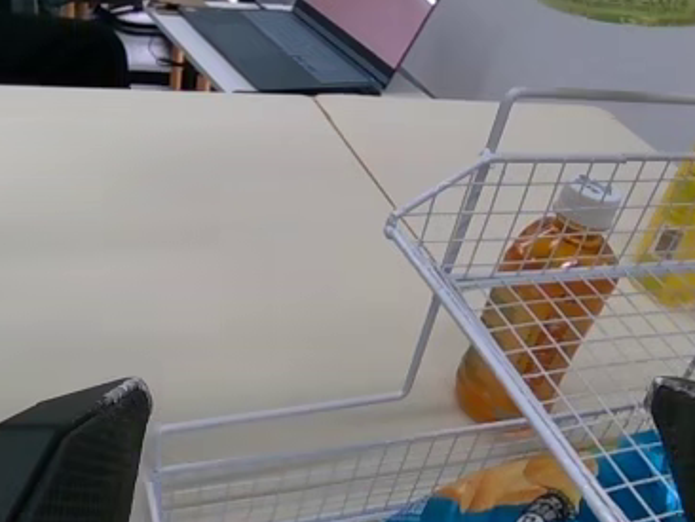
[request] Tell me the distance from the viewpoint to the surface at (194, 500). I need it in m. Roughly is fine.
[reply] about 0.36 m
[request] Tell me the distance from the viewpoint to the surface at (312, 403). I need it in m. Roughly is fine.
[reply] about 0.43 m
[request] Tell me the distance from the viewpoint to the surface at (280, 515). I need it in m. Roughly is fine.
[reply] about 0.36 m
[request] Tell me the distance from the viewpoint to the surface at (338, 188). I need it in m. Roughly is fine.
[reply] about 0.65 m
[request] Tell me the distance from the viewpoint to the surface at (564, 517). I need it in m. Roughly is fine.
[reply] about 0.25 m
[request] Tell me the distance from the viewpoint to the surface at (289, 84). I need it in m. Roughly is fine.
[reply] about 1.12 m
